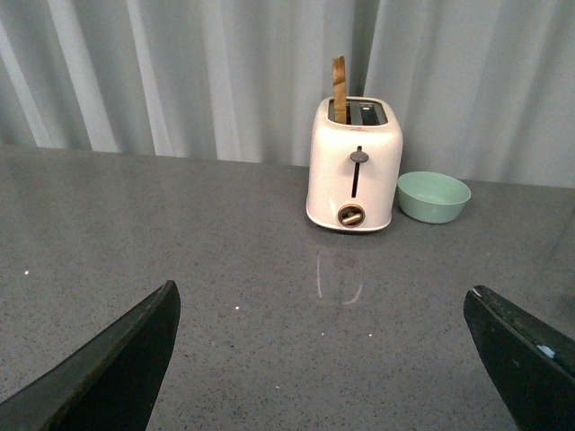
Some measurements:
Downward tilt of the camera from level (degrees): 31
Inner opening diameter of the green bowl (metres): 0.12
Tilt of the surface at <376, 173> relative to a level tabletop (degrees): 89
